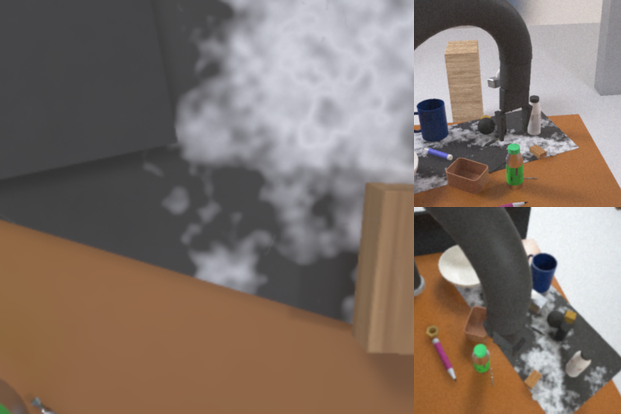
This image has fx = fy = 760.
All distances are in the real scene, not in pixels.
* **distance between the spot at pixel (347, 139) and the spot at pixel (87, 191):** 3.1 inches
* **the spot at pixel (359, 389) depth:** 9.9 inches
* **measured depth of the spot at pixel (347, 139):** 9.2 inches
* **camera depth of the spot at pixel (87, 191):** 8.9 inches
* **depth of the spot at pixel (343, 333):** 9.7 inches
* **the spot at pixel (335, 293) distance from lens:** 9.5 inches
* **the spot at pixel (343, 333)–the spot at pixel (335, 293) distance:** 0.6 inches
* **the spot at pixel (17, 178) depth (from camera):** 8.8 inches
